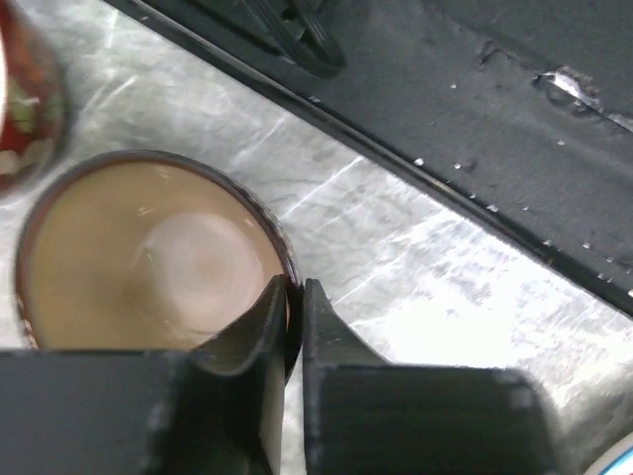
How long would a straight line from the black base rail located at (465, 119) to the brown bowl located at (149, 257) be? (Unit: cm) Answer in a sentence.
Answer: The black base rail located at (465, 119) and the brown bowl located at (149, 257) are 15.8 cm apart.
How far does the camera sit from the black base rail located at (465, 119)? (Unit: cm) Answer in a sentence.
Answer: The depth of the black base rail located at (465, 119) is 17.9 cm.
Tell me the distance from the camera to the brown bowl located at (149, 257). (Unit: cm) Answer in a sentence.
Answer: The brown bowl located at (149, 257) is at a depth of 17.5 cm.
What distance is pixel (439, 139) from the camera at? (Unit: cm) Tell me briefly.
Answer: Measured from the camera, pixel (439, 139) is 18.1 cm away.
How far does pixel (451, 355) lie from the point of view of this shot? (Unit: cm) Tell me briefly.
Answer: Pixel (451, 355) is at a depth of 19.6 cm.
What's the camera's distance to pixel (439, 337)? (Unit: cm) Tell me briefly.
Answer: In camera coordinates, pixel (439, 337) has a depth of 19.5 cm.
From the camera, how far is pixel (384, 208)? (Unit: cm) Tell me briefly.
Answer: Along the camera's viewing axis, pixel (384, 208) is 18.9 cm out.
Tell me the distance between pixel (451, 355) and pixel (439, 337). (Unit: cm) Tell me briefly.
Answer: Going straight from pixel (451, 355) to pixel (439, 337) covers 1.1 cm.
